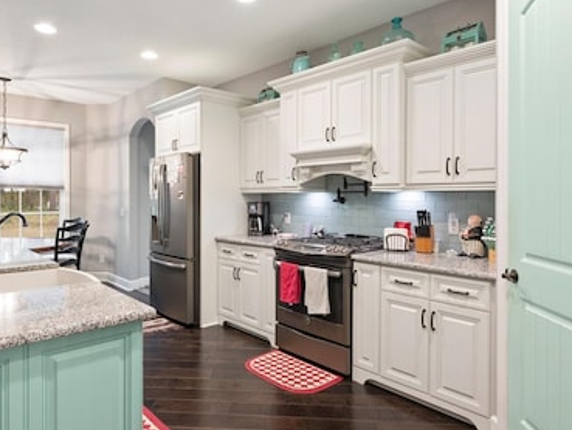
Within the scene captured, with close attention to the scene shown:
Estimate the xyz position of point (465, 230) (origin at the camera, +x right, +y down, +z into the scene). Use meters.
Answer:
(1.25, 0.10, 2.93)

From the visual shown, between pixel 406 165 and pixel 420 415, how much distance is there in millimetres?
1661

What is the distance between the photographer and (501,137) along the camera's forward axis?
2103mm

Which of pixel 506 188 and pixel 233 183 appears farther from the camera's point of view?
pixel 233 183

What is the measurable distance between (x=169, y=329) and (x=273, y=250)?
143 centimetres

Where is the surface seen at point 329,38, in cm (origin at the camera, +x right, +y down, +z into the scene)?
(39, -167, 372)

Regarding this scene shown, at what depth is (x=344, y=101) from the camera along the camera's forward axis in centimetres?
327

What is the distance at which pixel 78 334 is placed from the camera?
1.32m

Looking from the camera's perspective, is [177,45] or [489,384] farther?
[177,45]

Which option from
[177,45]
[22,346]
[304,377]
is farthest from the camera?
[177,45]

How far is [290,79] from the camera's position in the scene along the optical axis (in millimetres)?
3586

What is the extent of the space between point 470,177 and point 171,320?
3293 mm

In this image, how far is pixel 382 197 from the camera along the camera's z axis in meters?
3.54

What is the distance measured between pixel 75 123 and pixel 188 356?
444 centimetres

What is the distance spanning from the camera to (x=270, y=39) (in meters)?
3.69

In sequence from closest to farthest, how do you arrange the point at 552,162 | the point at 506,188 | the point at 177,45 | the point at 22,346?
the point at 22,346, the point at 552,162, the point at 506,188, the point at 177,45

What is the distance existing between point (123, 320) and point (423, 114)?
8.00 ft

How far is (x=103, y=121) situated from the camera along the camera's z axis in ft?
19.5

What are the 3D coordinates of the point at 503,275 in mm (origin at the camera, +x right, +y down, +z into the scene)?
(1077, 297, 2112)

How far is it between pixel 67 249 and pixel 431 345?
4.49 metres

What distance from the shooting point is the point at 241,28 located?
11.2 ft

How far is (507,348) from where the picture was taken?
2135 millimetres

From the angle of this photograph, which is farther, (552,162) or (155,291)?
(155,291)
